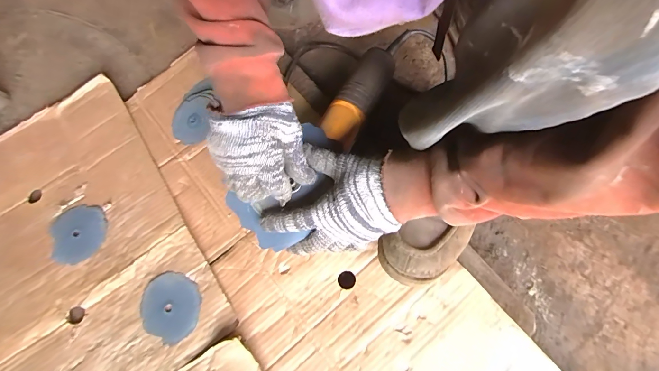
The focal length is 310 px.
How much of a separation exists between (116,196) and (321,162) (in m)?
0.343

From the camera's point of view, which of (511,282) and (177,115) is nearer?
(511,282)

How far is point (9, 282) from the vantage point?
448 mm

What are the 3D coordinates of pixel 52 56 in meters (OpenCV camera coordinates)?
(-0.528, -0.246, 0.591)

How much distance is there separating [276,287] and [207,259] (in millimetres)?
109

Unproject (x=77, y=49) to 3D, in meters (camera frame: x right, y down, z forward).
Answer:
(-0.481, -0.260, 0.592)

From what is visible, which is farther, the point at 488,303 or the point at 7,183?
the point at 7,183

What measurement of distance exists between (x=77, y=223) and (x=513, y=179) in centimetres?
57.9

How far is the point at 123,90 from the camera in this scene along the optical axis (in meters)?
0.545

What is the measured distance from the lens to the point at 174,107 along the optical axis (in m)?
0.525

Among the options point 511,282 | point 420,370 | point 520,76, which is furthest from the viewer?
point 511,282

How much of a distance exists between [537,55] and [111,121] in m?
0.603

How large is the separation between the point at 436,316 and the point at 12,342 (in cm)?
57.9

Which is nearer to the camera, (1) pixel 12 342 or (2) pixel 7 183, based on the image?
(1) pixel 12 342

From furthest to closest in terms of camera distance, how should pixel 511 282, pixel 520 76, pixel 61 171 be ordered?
pixel 61 171 > pixel 511 282 > pixel 520 76

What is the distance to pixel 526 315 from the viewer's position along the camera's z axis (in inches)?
15.95

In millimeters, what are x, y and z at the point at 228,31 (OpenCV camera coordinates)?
(-97, -149, 300)

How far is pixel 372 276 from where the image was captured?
43.2 cm

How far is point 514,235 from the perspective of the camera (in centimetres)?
46.4

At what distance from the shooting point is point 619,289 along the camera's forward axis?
42.8 centimetres

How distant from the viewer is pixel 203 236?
0.462 meters

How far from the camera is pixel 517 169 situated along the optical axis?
23.6 centimetres

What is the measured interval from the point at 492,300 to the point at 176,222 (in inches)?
17.99
